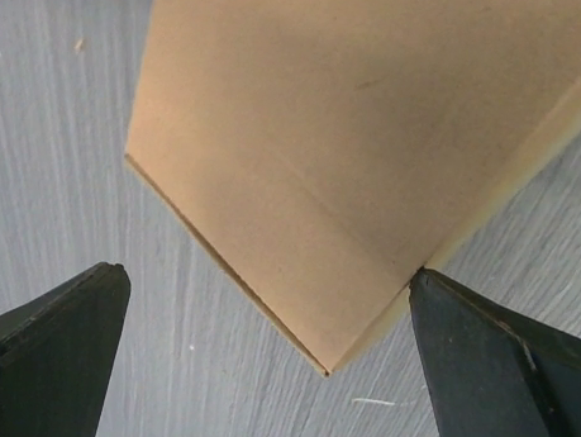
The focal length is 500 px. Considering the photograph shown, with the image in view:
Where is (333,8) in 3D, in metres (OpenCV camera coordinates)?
(0.012, -0.057, 0.135)

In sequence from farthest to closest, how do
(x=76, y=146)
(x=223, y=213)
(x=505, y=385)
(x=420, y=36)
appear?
(x=76, y=146) > (x=223, y=213) > (x=420, y=36) > (x=505, y=385)

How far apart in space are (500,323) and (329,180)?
0.075 metres

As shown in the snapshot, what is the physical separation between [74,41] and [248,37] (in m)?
0.134

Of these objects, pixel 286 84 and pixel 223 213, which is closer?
pixel 286 84

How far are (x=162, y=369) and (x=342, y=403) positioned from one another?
0.481ft

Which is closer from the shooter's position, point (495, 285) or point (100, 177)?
point (495, 285)

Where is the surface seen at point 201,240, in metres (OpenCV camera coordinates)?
(-0.037, 0.009, 0.205)

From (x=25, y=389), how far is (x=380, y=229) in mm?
100

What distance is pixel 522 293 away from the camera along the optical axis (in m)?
0.195

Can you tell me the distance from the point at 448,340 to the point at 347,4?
89mm

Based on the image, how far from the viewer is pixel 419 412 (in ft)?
0.838

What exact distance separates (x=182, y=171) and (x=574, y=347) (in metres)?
0.150

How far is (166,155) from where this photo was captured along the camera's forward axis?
200 millimetres

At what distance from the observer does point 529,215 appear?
17.8 centimetres

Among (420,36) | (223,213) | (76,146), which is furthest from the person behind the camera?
(76,146)

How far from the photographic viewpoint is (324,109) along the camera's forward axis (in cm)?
15.0

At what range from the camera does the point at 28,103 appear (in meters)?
0.284

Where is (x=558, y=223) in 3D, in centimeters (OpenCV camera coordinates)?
(9.4, 0.2, 17.5)

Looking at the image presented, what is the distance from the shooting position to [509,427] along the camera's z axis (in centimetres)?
8.7

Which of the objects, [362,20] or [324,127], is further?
[324,127]

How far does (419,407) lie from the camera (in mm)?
253

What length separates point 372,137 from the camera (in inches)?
5.62
